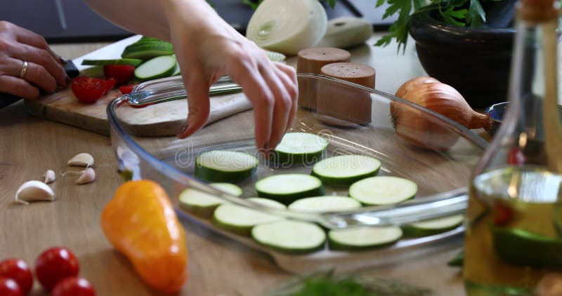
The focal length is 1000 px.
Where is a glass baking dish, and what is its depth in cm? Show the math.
Pixel: (343, 132)
Opposite edges: (110, 129), (467, 179)
Apparent span = sqrt((467 - 110)^2 + (179 - 129)^2) = 360 px
Actual span: about 31.0 cm
Distance = focal length * actual span / apparent span = 1000 * 31.0 / 360 = 86.1 cm
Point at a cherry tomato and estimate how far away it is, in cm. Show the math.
Pixel: (55, 266)
Opposite edges: (36, 276), (75, 256)
Apparent span = sqrt((75 - 36)^2 + (276 - 256)^2) = 44 px
Actual span: about 3.0 cm
Distance = focal length * actual span / apparent span = 1000 * 3.0 / 44 = 68.2 cm
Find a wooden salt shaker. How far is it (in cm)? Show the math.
Pixel: (315, 66)
Opposite edges: (298, 105), (329, 47)
Apparent span = sqrt((329 - 298)^2 + (105 - 47)^2) = 66 px
Actual span: about 6.7 cm
Distance = focal length * actual span / apparent span = 1000 * 6.7 / 66 = 101.5 cm
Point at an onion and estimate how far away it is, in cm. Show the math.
Pixel: (435, 103)
Opposite edges: (390, 106), (491, 123)
Apparent span = sqrt((491 - 390)^2 + (123 - 106)^2) = 102 px
Actual span: about 9.2 cm
Distance = focal length * actual span / apparent span = 1000 * 9.2 / 102 = 90.2 cm
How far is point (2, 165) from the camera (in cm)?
87.9
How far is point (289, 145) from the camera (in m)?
0.87
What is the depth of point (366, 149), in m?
0.88
